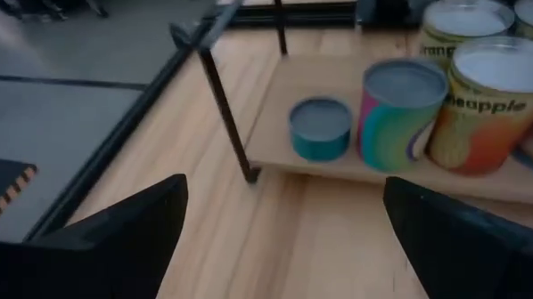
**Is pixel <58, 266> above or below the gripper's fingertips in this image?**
Below

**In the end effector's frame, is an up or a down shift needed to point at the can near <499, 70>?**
Up

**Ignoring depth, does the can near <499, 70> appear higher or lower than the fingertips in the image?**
Higher

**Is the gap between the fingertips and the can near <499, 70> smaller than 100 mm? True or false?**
False

